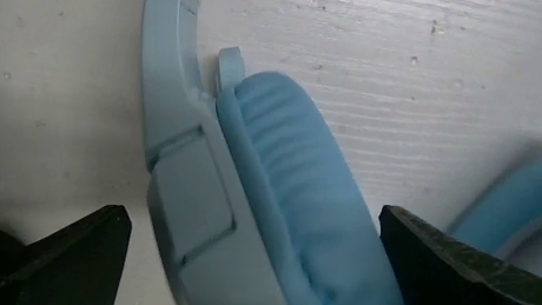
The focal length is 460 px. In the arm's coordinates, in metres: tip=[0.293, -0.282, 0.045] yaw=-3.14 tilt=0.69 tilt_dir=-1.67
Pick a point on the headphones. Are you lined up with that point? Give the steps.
Headphones: pixel (282, 278)
Where the gripper would land, going straight down: (252, 214)
Offset right in the picture ~ 0.003 m
Offset up in the picture ~ 0.005 m (as if seen from straight overhead; perspective puts the point's pixel below the landing spot)
Picture right, in the arm's axes = (cos(yaw), sin(yaw)) = (cos(-3.14), sin(-3.14)) = (-1.000, -0.002)
Picture up, in the arm's axes = (-sin(yaw), cos(yaw)) = (0.002, -1.000)
Move = offset right * picture right + offset up * picture up = 0.003 * (-1.000, -0.002) + 0.005 * (0.002, -1.000) = (-0.003, -0.005) m
Target = tip + move = (0.293, -0.282) + (-0.003, -0.005) = (0.290, -0.287) m
Length of the move = sqrt((-0.003)**2 + (-0.005)**2) = 0.006 m
Lined up (within 0.02 m)? 0.006 < 0.02, so yes
